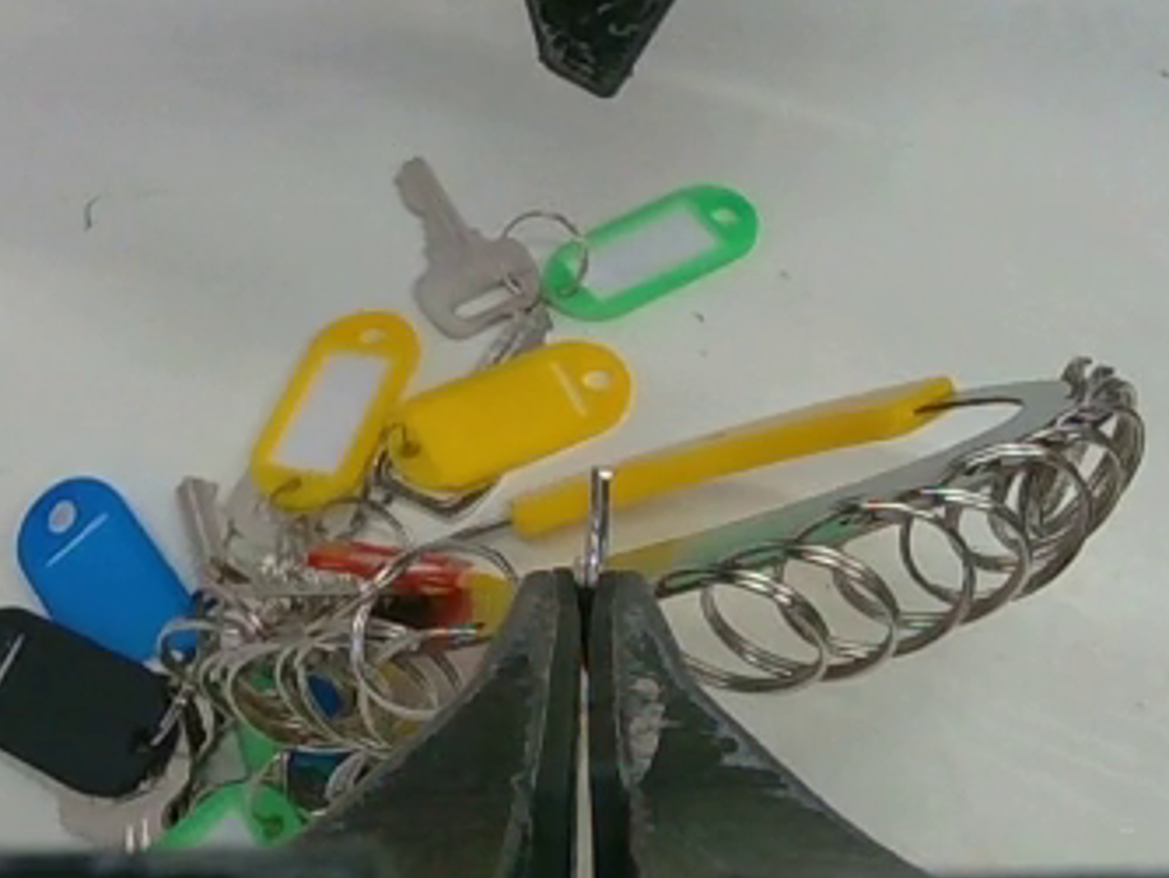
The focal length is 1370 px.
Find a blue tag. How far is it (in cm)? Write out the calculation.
Location: (92, 564)
Opposite edges: (50, 610), (149, 539)
Apparent size = √((149 - 50)² + (610 - 539)²) = 122 px
Actual size ≈ 2.0 cm
Distance = focal length · actual size / apparent size = 1370 · 2.0 / 122 = 22.5 cm
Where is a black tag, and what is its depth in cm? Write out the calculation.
Location: (33, 687)
Opposite edges: (28, 765), (89, 643)
Apparent size = √((89 - 28)² + (765 - 643)²) = 136 px
Actual size ≈ 2.1 cm
Distance = focal length · actual size / apparent size = 1370 · 2.1 / 136 = 21.2 cm
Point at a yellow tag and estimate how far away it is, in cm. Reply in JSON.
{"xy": [320, 442], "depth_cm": 25.8}
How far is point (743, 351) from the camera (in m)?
0.269
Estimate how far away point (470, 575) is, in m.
0.235
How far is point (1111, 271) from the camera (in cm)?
27.7
